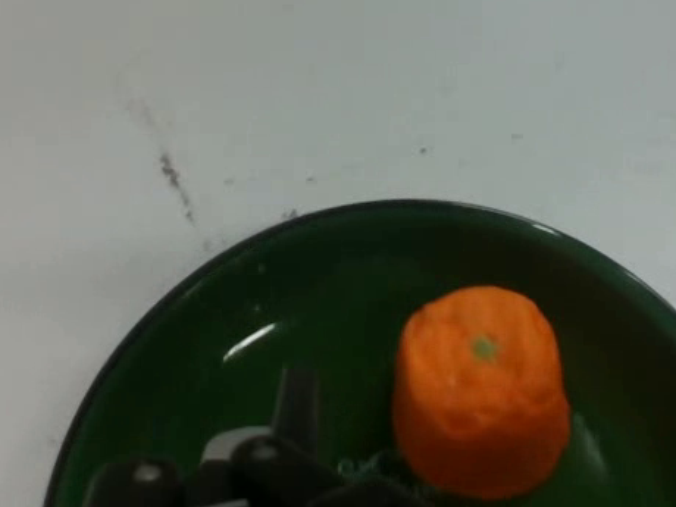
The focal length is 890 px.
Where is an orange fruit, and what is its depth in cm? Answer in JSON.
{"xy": [479, 400], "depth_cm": 26.2}
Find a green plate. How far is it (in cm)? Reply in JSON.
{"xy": [321, 293], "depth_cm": 32.4}
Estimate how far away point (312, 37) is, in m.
0.409
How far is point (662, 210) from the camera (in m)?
0.346
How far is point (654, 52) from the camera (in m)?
0.386
